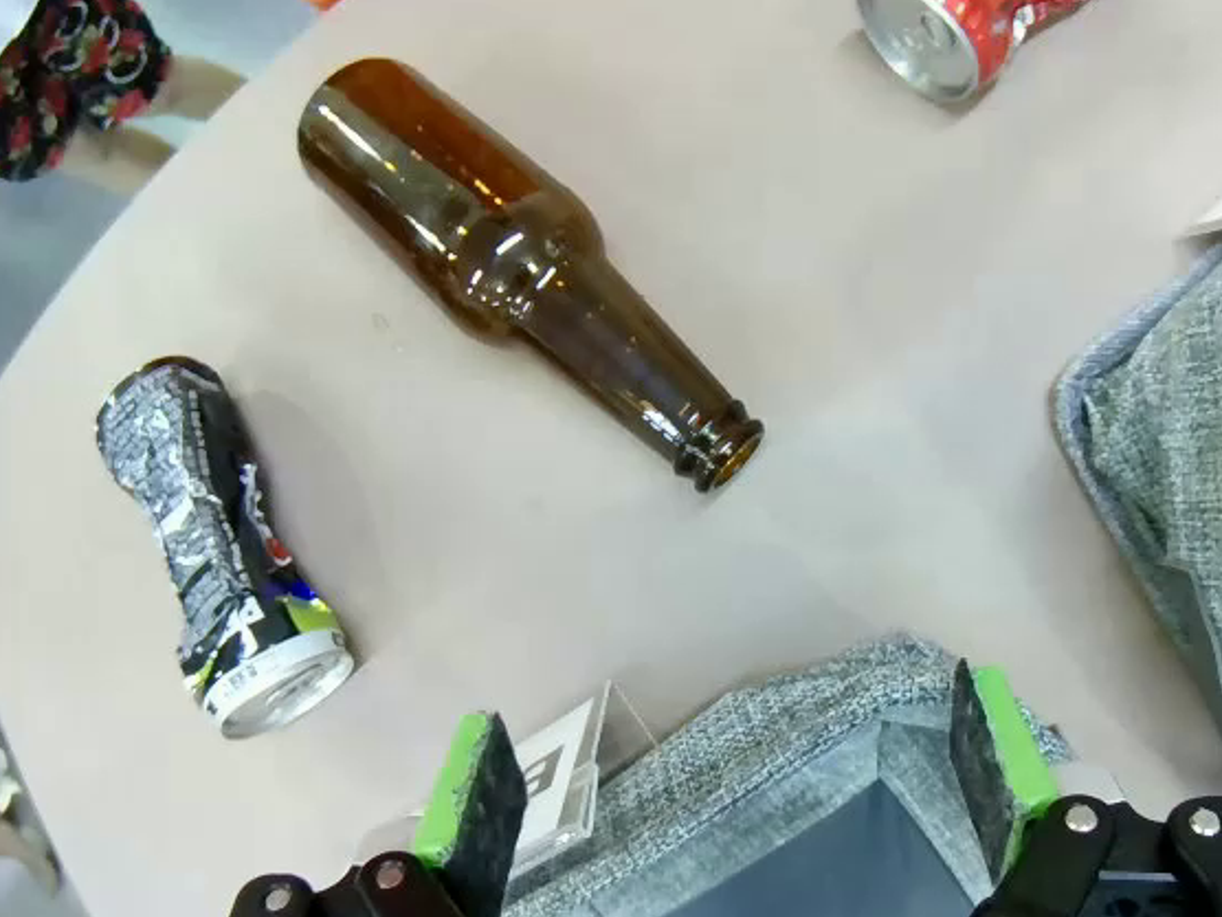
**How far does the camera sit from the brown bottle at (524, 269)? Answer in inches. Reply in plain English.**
The camera sees the brown bottle at (524, 269) at a depth of 8.5 inches.

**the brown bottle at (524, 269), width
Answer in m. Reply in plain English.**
The span of the brown bottle at (524, 269) from edge to edge is 0.048 metres.

